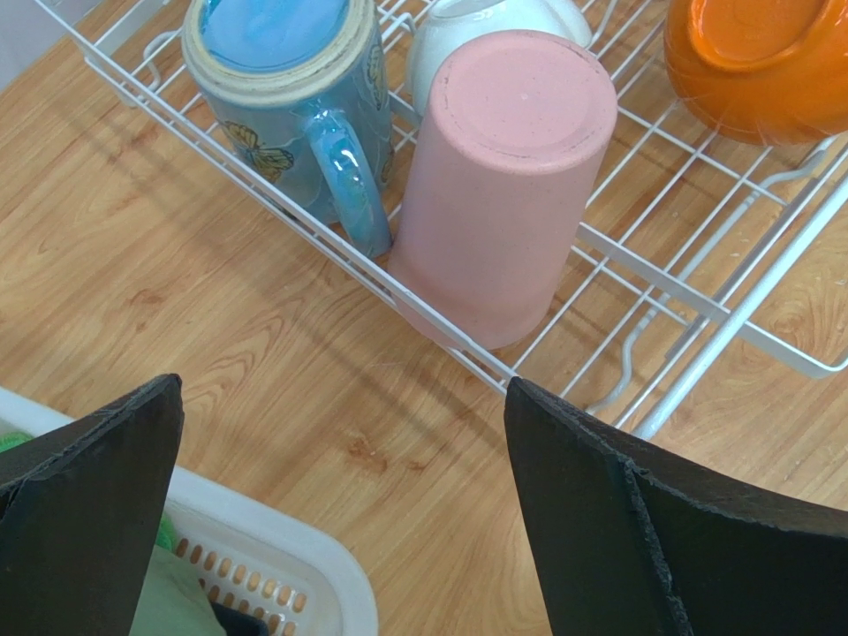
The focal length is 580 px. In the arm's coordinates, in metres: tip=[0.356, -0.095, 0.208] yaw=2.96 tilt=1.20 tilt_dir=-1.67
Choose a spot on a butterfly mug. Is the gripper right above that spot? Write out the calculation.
Butterfly mug: at (284, 56)
Where the gripper would land: (413, 461)
Gap right in the picture: about -0.030 m
Gap up in the picture: about 0.144 m
Picture right, in the arm's axes = (cos(yaw), sin(yaw)) = (cos(2.96), sin(2.96)) = (-0.984, 0.181)
Picture up, in the arm's axes = (-sin(yaw), cos(yaw)) = (-0.181, -0.984)
Move = gap right * picture right + gap up * picture up = -0.030 * (-0.984, 0.181) + 0.144 * (-0.181, -0.984) = (0.003, -0.147) m
Target = tip + move = (0.356, -0.095) + (0.003, -0.147) = (0.359, -0.242) m
Length of the move = sqrt(0.003^2 + (-0.147)^2) = 0.147 m
Lined up (within 0.02 m)? 0.147 >= 0.02, so no
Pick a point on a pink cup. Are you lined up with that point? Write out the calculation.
Pink cup: at (519, 117)
Where the gripper would land: (413, 461)
Gap right in the picture: about 0.054 m
Gap up in the picture: about 0.093 m
Picture right, in the arm's axes = (cos(yaw), sin(yaw)) = (cos(2.96), sin(2.96)) = (-0.984, 0.181)
Picture up, in the arm's axes = (-sin(yaw), cos(yaw)) = (-0.181, -0.984)
Move = gap right * picture right + gap up * picture up = 0.054 * (-0.984, 0.181) + 0.093 * (-0.181, -0.984) = (-0.070, -0.082) m
Target = tip + move = (0.356, -0.095) + (-0.070, -0.082) = (0.286, -0.177) m
Length of the move = sqrt((-0.070)^2 + (-0.082)^2) = 0.108 m
Lined up (within 0.02 m)? 0.108 >= 0.02, so no
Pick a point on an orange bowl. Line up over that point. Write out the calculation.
Orange bowl: at (783, 64)
Where the gripper would land: (413, 461)
Gap right in the picture: about 0.173 m
Gap up in the picture: about 0.154 m
Picture right, in the arm's axes = (cos(yaw), sin(yaw)) = (cos(2.96), sin(2.96)) = (-0.984, 0.181)
Picture up, in the arm's axes = (-sin(yaw), cos(yaw)) = (-0.181, -0.984)
Move = gap right * picture right + gap up * picture up = 0.173 * (-0.984, 0.181) + 0.154 * (-0.181, -0.984) = (-0.198, -0.120) m
Target = tip + move = (0.356, -0.095) + (-0.198, -0.120) = (0.158, -0.215) m
Length of the move = sqrt((-0.198)^2 + (-0.120)^2) = 0.232 m
Lined up before moving (within 0.02 m)? 0.232 >= 0.02, so no
